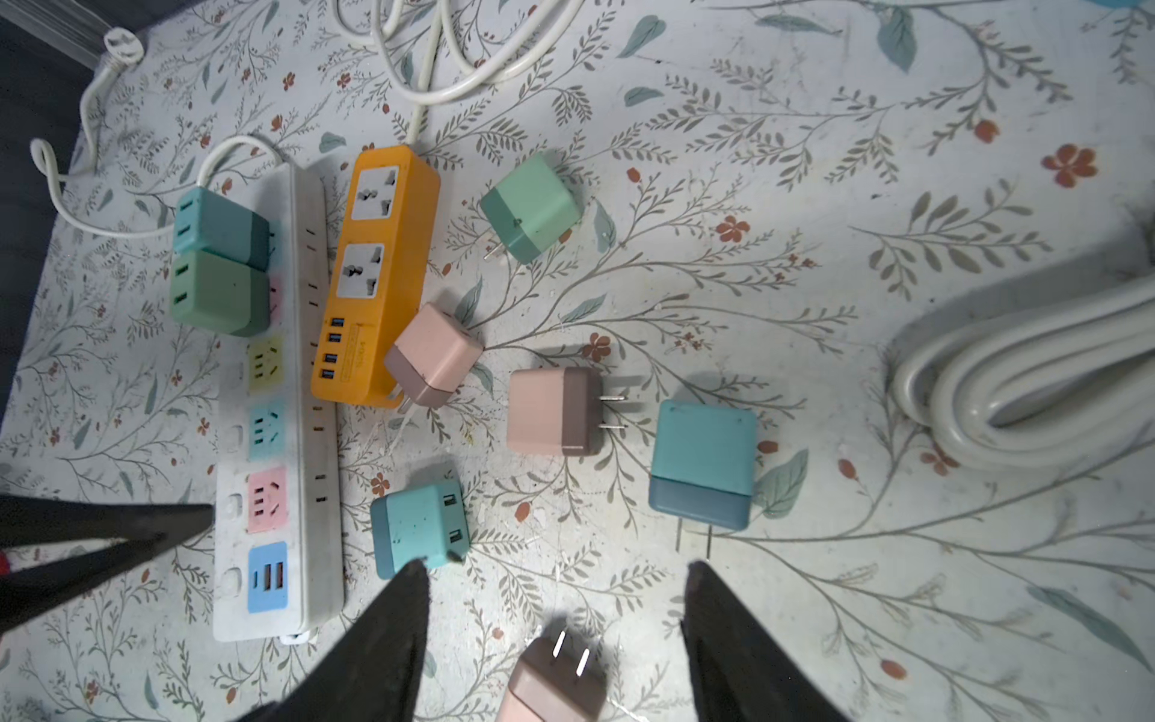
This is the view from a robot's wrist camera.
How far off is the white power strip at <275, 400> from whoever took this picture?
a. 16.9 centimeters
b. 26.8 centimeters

b

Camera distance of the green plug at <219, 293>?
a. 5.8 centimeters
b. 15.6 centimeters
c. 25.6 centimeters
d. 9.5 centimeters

c

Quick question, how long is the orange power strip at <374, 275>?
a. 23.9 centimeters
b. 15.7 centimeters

b

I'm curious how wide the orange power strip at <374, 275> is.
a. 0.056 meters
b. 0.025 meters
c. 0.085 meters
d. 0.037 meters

a

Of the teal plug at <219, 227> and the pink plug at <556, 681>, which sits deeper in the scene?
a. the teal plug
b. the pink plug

a

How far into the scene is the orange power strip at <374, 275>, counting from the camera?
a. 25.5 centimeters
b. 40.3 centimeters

a

